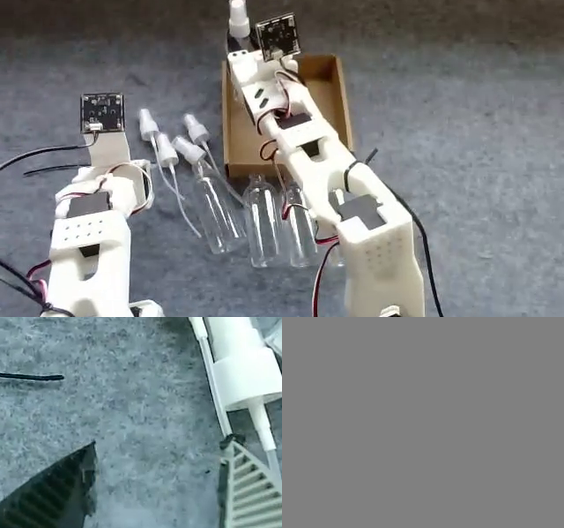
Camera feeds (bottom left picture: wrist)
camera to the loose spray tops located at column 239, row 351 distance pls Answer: Depth: 15.3cm.
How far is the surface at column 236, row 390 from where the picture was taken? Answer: Roughly 15.1cm.
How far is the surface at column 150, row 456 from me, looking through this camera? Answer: 16.9cm from the camera.
